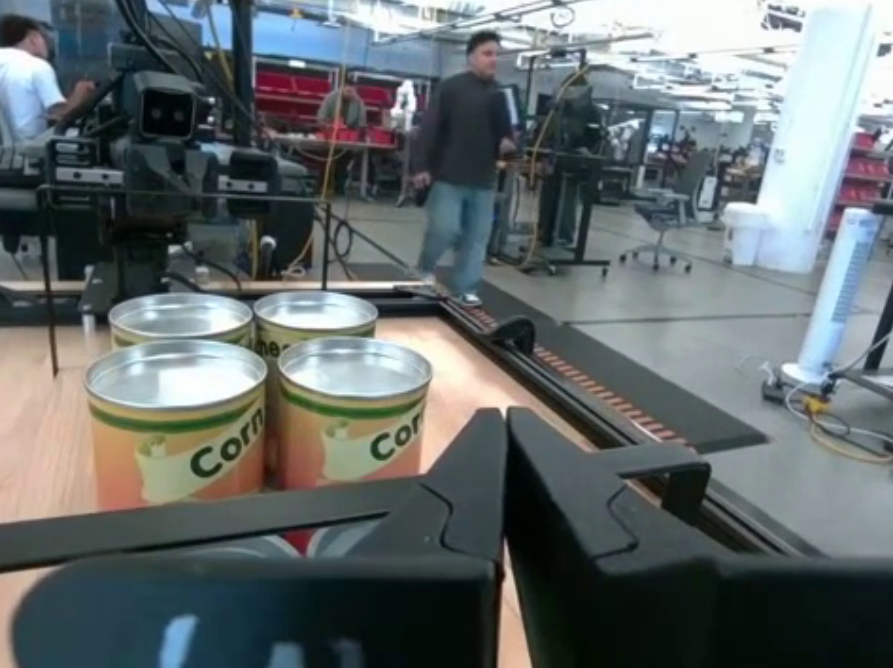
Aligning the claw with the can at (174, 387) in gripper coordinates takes 0.114 m to the left and 0.047 m down.
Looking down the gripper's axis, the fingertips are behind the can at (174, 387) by 0.118 m.
